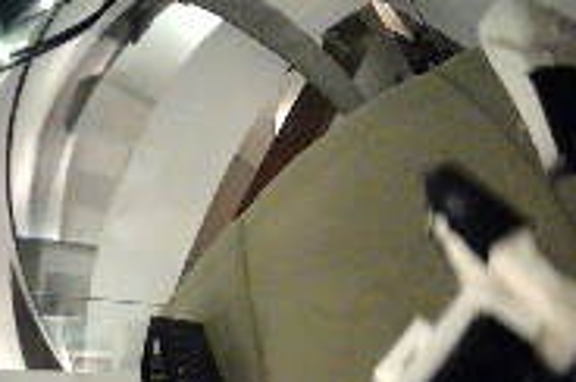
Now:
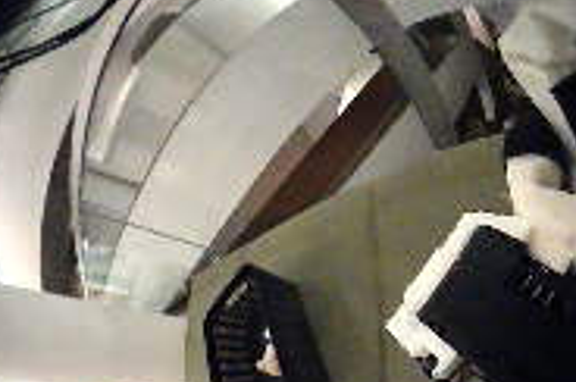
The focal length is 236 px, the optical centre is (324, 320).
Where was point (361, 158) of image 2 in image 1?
hidden
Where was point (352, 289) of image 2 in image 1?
[240, 318]
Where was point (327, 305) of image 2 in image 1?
[227, 336]
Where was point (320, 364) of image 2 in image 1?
out of view
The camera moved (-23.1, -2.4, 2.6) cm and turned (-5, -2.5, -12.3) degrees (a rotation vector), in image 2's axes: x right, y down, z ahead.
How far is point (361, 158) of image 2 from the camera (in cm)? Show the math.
Same point in image 1: hidden, so can't triangulate
Estimated depth ≈ 393.7 cm
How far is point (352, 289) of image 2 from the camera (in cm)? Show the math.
Same point in image 1: (240, 318)
Lens distortion: small
With the camera's turn undone = (240, 318) rotated by (5, 2.5, 12.3) degrees = (255, 281)
Parallax in x = 255 − 352 = -97 px
Pixels from centre = 255 − 324 = -69 px
Depth = (focal length × move right − pixels from centre × move ahead) / parallax = (236 × (-23.1) − (-69) × 2.6) / (-97) = (-5451.6 − (-179.4)) / (-97) = -5272.2 / (-97) = 54.4 cm
